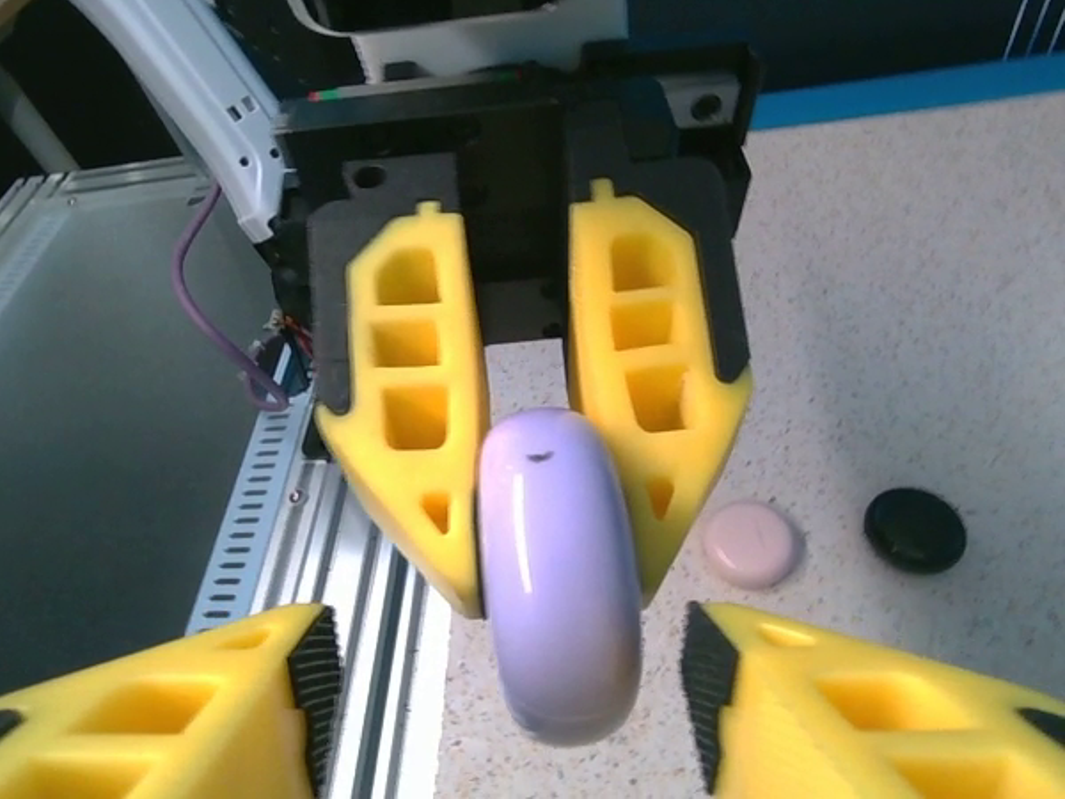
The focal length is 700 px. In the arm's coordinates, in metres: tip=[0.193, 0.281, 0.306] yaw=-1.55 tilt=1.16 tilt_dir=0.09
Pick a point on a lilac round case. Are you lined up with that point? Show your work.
Lilac round case: at (561, 595)
Spot straight below the gripper: (509, 638)
Offset right in the image ≈ 0.009 m
Offset up in the image ≈ 0.001 m
Image right, in the arm's axes = (cos(yaw), sin(yaw)) = (cos(-1.55), sin(-1.55)) = (0.021, -1.000)
Image up, in the arm's axes = (-sin(yaw), cos(yaw)) = (1.000, 0.021)
Move = offset right · image right + offset up · image up = 0.009 · (0.021, -1.000) + 0.001 · (1.000, 0.021) = (0.001, -0.009) m
New position = tip + move = (0.193, 0.281) + (0.001, -0.009) = (0.194, 0.272) m
Length of the move = √(0.001² + (-0.009)²) = 0.009 m
Lined up (within 0.02 m)? 0.009 < 0.02, so yes
